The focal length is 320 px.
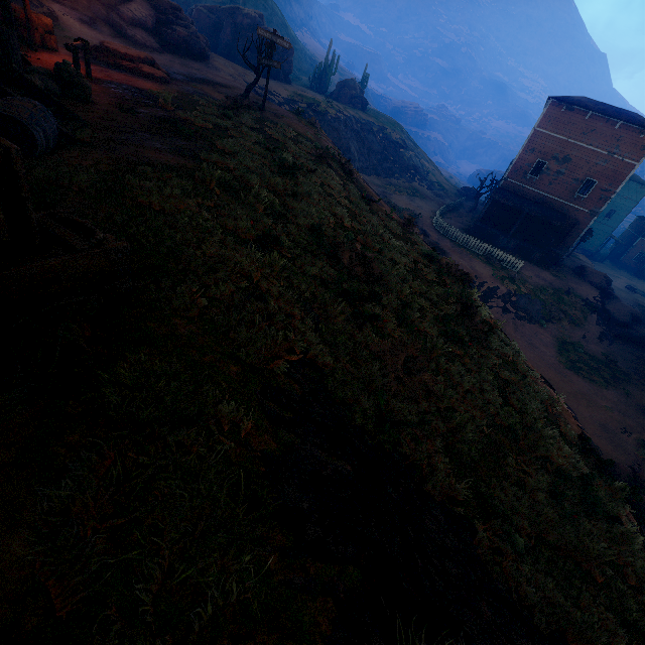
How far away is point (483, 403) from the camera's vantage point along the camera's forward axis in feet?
20.3

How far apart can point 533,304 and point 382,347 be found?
78.4ft

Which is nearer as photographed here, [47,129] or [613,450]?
[47,129]

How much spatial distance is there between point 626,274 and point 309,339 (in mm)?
64622

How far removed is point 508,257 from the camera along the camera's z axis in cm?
2816

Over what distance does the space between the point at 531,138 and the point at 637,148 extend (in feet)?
23.3

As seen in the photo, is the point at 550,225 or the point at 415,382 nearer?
the point at 415,382

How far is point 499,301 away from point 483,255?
5549 millimetres

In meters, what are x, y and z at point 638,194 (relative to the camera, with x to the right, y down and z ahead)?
(44.36, -18.04, 45.28)

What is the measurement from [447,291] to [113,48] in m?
17.5

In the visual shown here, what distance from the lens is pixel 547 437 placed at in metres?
5.70

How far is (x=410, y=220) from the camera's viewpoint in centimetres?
1263

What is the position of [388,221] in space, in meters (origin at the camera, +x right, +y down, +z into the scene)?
(2.47, -3.79, 12.08)

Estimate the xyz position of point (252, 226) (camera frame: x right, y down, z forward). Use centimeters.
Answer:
(-119, -163, 548)

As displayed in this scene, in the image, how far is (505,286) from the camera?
23594mm

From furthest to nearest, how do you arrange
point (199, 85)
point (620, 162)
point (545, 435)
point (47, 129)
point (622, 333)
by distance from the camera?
point (622, 333) > point (620, 162) > point (199, 85) > point (545, 435) > point (47, 129)

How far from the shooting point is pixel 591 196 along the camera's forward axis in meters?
26.4

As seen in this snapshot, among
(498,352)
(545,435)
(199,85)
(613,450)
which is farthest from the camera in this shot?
(199,85)

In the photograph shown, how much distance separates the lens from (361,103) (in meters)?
45.2

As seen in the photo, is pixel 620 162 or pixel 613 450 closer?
pixel 613 450

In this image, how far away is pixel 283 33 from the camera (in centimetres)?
5747

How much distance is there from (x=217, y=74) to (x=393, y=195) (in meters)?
19.6

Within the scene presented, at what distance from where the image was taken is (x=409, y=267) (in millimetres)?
9531
